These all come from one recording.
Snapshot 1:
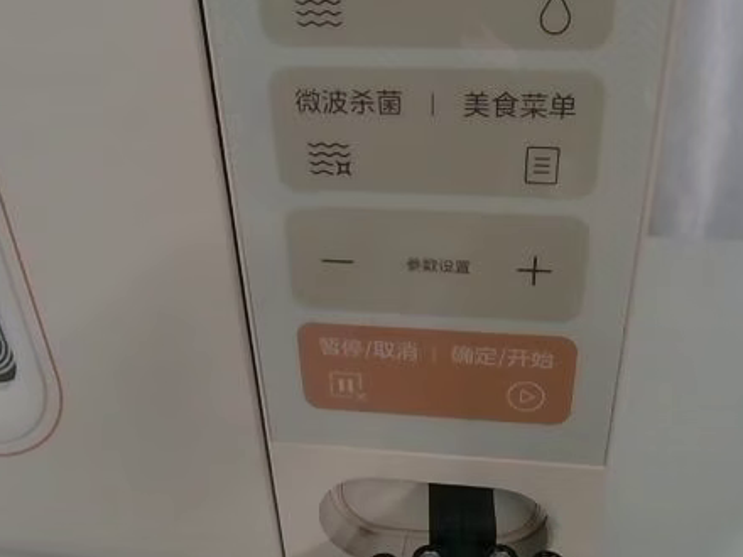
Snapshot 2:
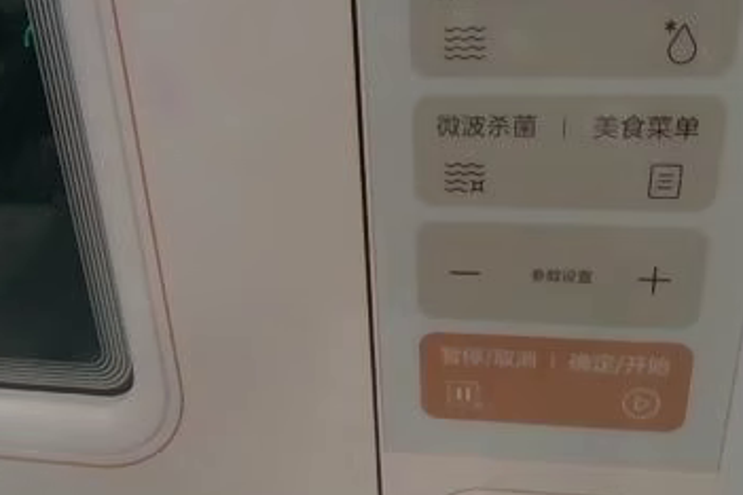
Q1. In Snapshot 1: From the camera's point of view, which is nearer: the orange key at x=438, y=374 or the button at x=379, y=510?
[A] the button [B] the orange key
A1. [B]

